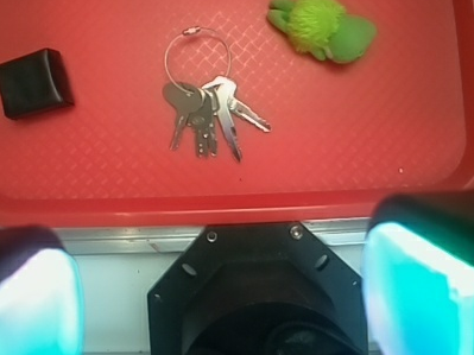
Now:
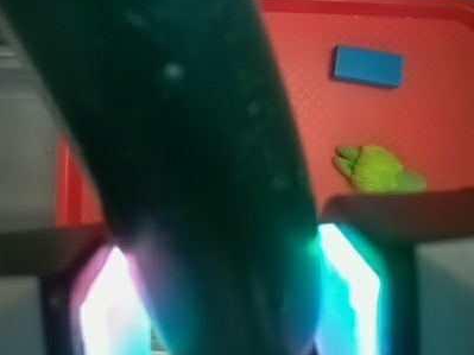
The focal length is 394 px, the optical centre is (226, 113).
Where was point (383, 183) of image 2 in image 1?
[322, 25]
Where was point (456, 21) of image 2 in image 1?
out of view
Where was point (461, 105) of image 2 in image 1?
out of view
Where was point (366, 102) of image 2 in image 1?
out of view
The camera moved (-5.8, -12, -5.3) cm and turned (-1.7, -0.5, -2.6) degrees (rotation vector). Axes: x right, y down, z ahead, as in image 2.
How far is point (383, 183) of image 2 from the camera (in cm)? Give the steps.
In image 1: (322, 25)
Lens distortion: small
Corrected for the turn = (322, 25) rotated by (1.7, 0.5, 2.6) degrees = (331, 17)
Parallax in y = 17 - 183 = -166 px
Pixels from centre = 17 - 113 = -96 px
Depth = (focal length * move down - pixels from centre * move ahead) / parallax = (394 * (-12) - (-96) * (-5.3)) / (-166) = (-4728 - 508.8) / (-166) = -5236.8 / (-166) = 31.5 cm
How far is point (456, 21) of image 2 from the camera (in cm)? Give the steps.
In image 1: out of view, so can't triangulate
Estimated depth ≈ 35.3 cm
